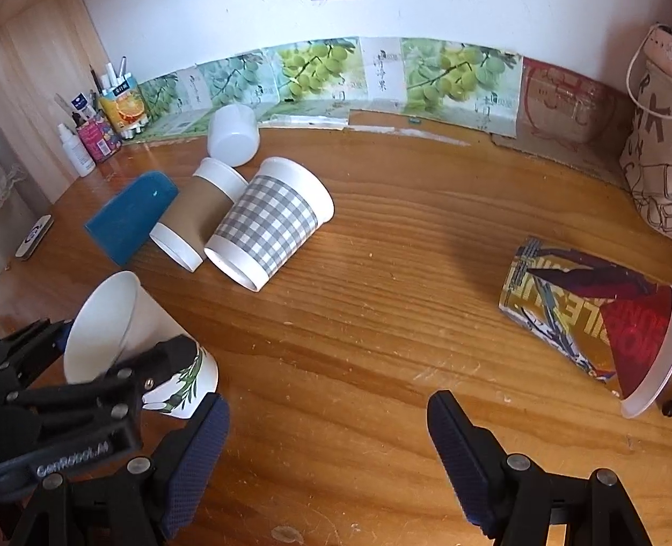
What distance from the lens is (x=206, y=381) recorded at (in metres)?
0.19

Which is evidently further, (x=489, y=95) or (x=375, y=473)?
(x=489, y=95)

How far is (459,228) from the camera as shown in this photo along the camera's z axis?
0.26 m

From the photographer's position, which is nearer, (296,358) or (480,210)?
(296,358)

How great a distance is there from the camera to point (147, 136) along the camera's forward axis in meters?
0.55

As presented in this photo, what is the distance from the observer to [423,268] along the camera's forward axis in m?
0.24

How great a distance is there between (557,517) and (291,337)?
192mm

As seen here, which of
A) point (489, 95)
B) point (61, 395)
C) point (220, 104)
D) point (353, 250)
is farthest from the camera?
point (220, 104)

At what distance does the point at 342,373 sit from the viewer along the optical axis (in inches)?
7.88

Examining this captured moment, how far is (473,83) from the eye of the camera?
1.172 ft

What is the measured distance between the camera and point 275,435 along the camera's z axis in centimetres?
18.0

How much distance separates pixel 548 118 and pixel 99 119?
0.78 m

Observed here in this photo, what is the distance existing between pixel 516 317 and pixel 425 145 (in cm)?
24.1

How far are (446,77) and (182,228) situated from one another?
0.37 meters

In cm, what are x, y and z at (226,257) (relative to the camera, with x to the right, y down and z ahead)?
(-7.2, -1.1, 21.1)

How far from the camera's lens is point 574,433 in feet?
0.48

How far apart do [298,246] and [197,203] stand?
9.1 cm

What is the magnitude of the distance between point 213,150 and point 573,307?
0.37m

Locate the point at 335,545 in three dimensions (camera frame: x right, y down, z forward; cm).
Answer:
(0.1, 14.6, 13.4)

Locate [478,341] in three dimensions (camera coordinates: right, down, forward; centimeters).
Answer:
(9.3, 4.3, 19.9)

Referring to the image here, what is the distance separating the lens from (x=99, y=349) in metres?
0.14

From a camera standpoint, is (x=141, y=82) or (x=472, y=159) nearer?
(x=472, y=159)

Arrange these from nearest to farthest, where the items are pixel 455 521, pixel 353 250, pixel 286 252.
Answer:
pixel 455 521 < pixel 286 252 < pixel 353 250
